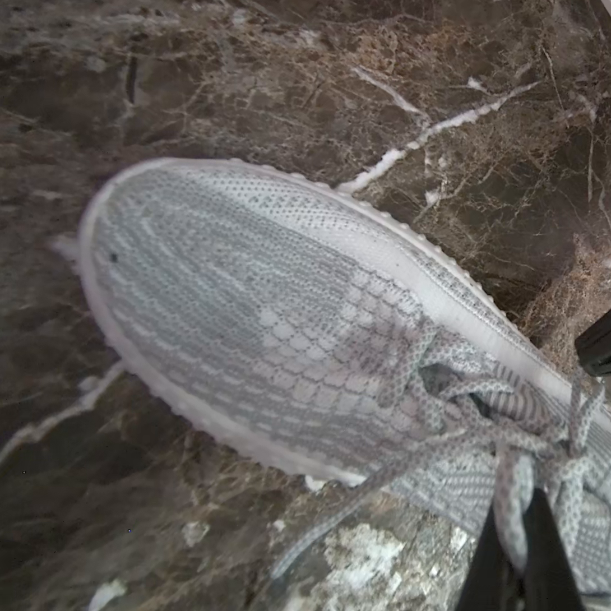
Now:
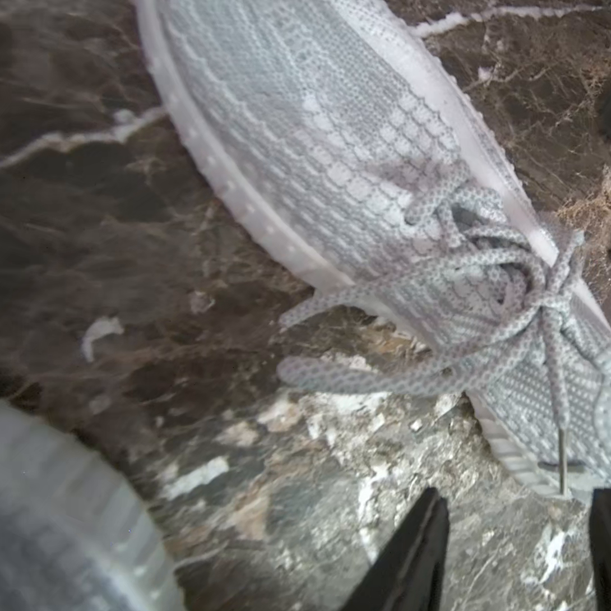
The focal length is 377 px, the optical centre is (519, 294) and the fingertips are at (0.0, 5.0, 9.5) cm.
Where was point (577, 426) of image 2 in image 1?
[594, 564]
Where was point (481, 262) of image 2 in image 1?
[465, 426]
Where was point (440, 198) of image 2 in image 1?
[404, 375]
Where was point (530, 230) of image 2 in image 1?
[509, 353]
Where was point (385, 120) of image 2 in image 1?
[343, 300]
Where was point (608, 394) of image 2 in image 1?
out of view
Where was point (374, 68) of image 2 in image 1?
[321, 257]
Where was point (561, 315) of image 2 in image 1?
[562, 472]
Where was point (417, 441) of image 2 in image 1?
[439, 586]
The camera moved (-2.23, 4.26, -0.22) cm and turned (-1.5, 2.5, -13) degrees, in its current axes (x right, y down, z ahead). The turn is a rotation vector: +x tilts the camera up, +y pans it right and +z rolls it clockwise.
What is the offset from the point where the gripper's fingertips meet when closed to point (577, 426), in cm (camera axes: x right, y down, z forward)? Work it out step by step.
Match in image 1: (594, 564)
Lens distortion: small
Without the rotation = (594, 564) rotated by (1.5, -2.5, 13) degrees = (516, 556)
Shift in y = 556 - 426 = 130 px
Pixels from centre = 556 - 294 = 262 px
Depth = (focal length · move down - pixels from centre · move ahead) / shift = (377 · 4.26 - 262 · (-0.22)) / 130 = (1606.02 - (-57.64)) / 130 = 1663.66 / 130 = 12.8 cm
Right of the camera ≈ 2.0 cm
Down from the camera ≈ 4.2 cm
Offset = (right, down, depth) - fingertips = (2.0, 4.2, 12.8) - (0.0, 5.0, 9.5) = (2.0, -0.8, 3.3) cm
If I closed now, would that point be between the fingertips? no
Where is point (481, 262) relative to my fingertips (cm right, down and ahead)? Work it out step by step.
Match in image 1: (465, 426)
Lens distortion: small
Without the rotation = (465, 426) rotated by (1.5, -2.5, 13) degrees = (421, 399)
Shift in y = 399 - 262 = 137 px
Pixels from centre = 399 - 294 = 105 px
Depth = (focal length · move down - pixels from centre · move ahead) / shift = (377 · 4.26 - 105 · (-0.22)) / 137 = (1606.02 - (-23.1)) / 137 = 1629.12 / 137 = 11.9 cm
Right of the camera = (x - centre x) · depth / focal length = (481 - 519) · 11.9 / 377 = -1.2 cm
Down from the camera = (y - centre y) · depth / focal length = (262 - 294) · 11.9 / 377 = -1.0 cm
Offset = (right, down, depth) - fingertips = (-1.2, -1.0, 11.9) - (0.0, 5.0, 9.5) = (-1.2, -6.0, 2.4) cm
If I closed now, would that point be between the fingertips? no
